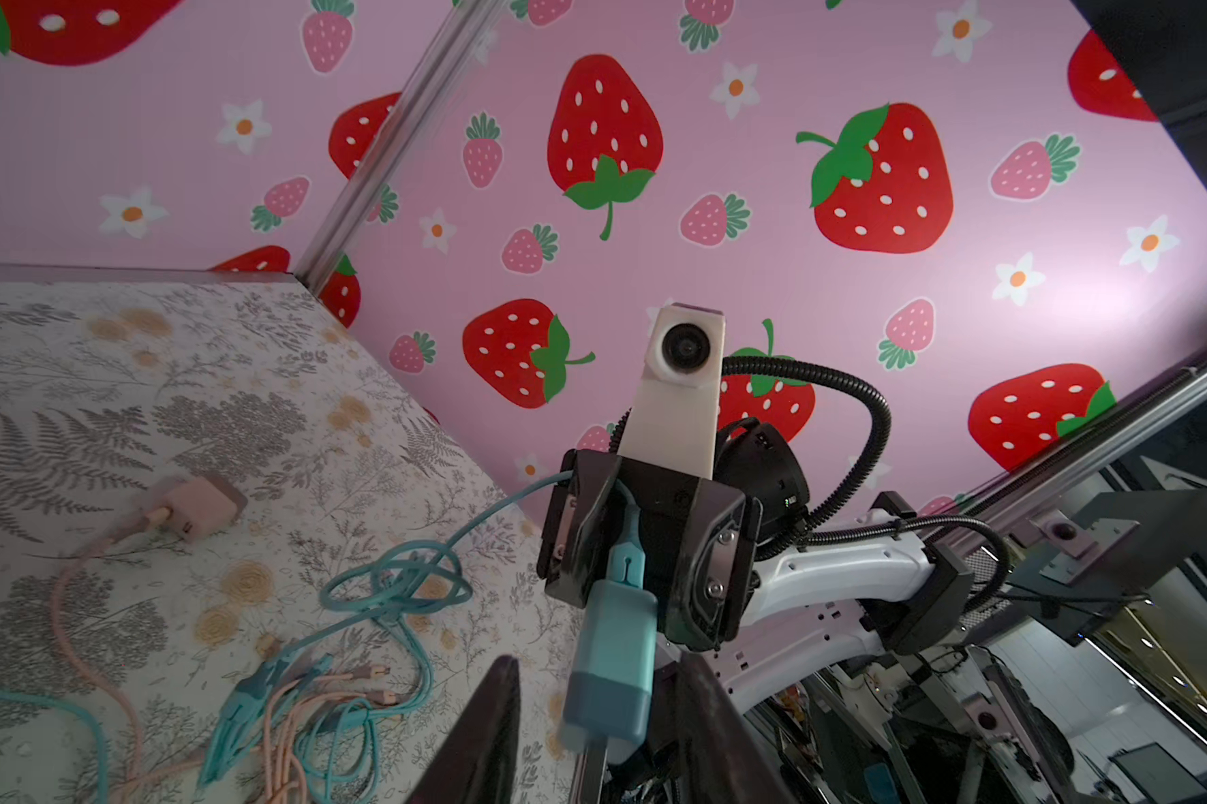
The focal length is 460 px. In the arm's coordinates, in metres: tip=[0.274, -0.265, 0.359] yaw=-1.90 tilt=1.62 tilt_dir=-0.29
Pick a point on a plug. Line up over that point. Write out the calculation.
Plug: at (205, 504)
Where the gripper would land: below the picture
Error right in the picture ~ -0.164 m
Error up in the picture ~ 0.251 m
Picture right, in the arm's axes = (cos(yaw), sin(yaw)) = (cos(-1.90), sin(-1.90)) = (-0.323, -0.946)
Picture up, in the arm's axes = (-sin(yaw), cos(yaw)) = (0.946, -0.323)
Move = error right * picture right + error up * picture up = -0.164 * (-0.323, -0.946) + 0.251 * (0.946, -0.323) = (0.290, 0.074) m
New position = tip + move = (0.274, -0.265) + (0.290, 0.074) = (0.564, -0.191) m
Length of the move = sqrt(0.290**2 + 0.074**2) = 0.299 m
Lined up before the move (within 0.02 m)? 0.299 >= 0.02, so no
